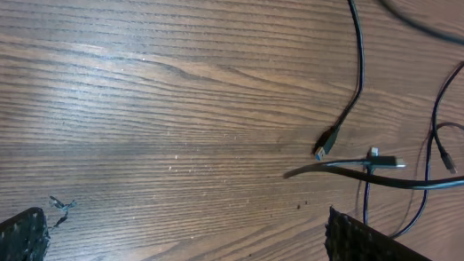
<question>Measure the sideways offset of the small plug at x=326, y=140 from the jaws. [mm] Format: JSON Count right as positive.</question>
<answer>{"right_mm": 162}</answer>
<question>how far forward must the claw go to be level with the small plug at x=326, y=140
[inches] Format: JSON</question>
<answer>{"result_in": 9.0}</answer>
